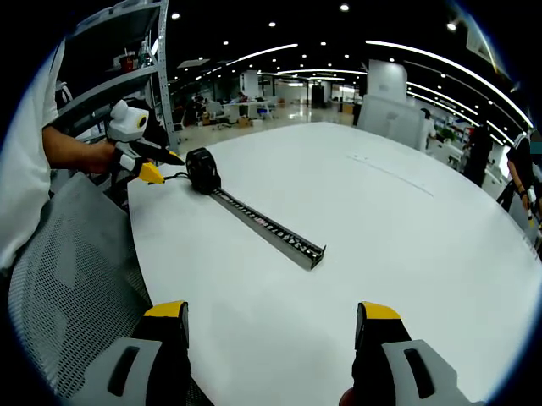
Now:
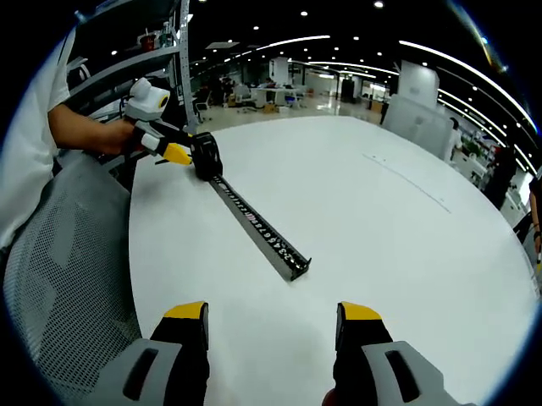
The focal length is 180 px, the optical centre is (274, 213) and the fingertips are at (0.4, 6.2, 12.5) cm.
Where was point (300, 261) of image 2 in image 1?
[316, 250]
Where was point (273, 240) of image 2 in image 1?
[287, 237]
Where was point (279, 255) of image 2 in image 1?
[296, 249]
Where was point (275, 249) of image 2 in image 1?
[291, 244]
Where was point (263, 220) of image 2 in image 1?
[273, 222]
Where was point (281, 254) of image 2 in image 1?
[297, 247]
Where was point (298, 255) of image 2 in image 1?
[312, 246]
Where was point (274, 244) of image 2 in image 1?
[289, 240]
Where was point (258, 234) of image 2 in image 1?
[272, 235]
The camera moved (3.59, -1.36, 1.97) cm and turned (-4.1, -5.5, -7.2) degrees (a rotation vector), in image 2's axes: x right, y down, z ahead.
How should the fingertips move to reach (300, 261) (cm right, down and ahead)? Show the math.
Match in image 1: (316, 250)
Lens distortion: small
Corrected for the turn = (316, 250) rotated by (4.1, 5.5, 7.2) degrees = (330, 244)
Shift in x = 330 − 300 = 30 px
Pixels from centre = 330 − 274 = 56 px
Depth = (focal length × move right − pixels from centre × move ahead) / shift = (180 × 3.59 − 56 × 1.97) / 30 = (646.2 − 110.32) / 30 = 535.88 / 30 = 17.9 cm
Right of the camera ≈ 2.7 cm
Down from the camera ≈ 5.0 cm
Offset = (right, down, depth) − fingertips = (2.7, 5.0, 17.9) − (0.4, 6.2, 12.5) = (2.3, -1.2, 5.4) cm
If I closed now, would that point be between the fingertips? no
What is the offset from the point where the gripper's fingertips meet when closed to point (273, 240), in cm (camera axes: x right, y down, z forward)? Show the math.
Match in image 1: (287, 237)
Lens distortion: small
Corrected for the turn = (287, 237) rotated by (4.1, 5.5, 7.2) degrees = (302, 227)
Shift in x = 302 − 273 = 29 px
Pixels from centre = 302 − 274 = 28 px
Depth = (focal length × move right − pixels from centre × move ahead) / shift = (180 × 3.59 − 28 × 1.97) / 29 = (646.2 − 55.16) / 29 = 591.04 / 29 = 20.4 cm
Right of the camera = (x − centre x) × depth / focal length = (273 − 274) × 20.4 / 180 = -0.1 cm
Down from the camera = (y − centre y) × depth / focal length = (240 − 213) × 20.4 / 180 = 3.1 cm
Offset = (right, down, depth) − fingertips = (-0.1, 3.1, 20.4) − (0.4, 6.2, 12.5) = (-0.5, -3.1, 7.9) cm
If I closed now, would that point be between the fingertips? no
